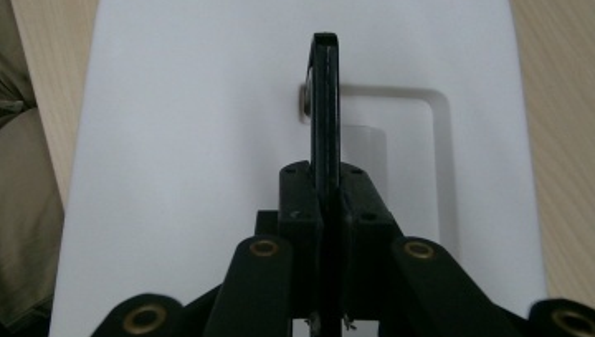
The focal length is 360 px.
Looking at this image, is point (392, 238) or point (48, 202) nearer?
point (392, 238)

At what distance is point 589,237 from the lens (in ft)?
0.925

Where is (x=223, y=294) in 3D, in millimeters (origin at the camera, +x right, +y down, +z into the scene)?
(-13, 22, 61)

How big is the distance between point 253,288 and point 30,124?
40.4 cm

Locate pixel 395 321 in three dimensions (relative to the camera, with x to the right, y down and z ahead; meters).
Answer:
(0.020, 0.031, 0.074)

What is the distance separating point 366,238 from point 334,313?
0.023m

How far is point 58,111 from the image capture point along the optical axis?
25.2cm

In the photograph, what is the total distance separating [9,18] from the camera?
36.0 centimetres

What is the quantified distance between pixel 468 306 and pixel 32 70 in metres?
0.313

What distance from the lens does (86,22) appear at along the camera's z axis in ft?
0.882

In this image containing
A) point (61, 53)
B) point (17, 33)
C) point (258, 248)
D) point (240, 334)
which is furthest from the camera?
point (17, 33)

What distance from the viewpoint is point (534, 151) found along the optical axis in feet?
0.960

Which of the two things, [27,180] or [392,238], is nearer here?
[392,238]

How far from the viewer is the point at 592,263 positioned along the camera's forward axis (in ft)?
0.911

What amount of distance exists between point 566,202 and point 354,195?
0.905 feet

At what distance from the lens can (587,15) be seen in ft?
1.086

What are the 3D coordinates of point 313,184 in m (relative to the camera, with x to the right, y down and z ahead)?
(0.004, 0.004, 0.103)

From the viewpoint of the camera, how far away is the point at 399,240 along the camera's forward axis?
0.078 metres

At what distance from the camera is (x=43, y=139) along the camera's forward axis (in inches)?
13.60

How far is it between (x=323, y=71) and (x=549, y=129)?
0.277 metres

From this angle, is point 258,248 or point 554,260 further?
point 554,260

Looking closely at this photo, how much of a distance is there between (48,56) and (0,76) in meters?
0.174

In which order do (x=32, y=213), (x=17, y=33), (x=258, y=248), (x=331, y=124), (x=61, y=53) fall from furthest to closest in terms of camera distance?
(x=17, y=33), (x=32, y=213), (x=61, y=53), (x=331, y=124), (x=258, y=248)
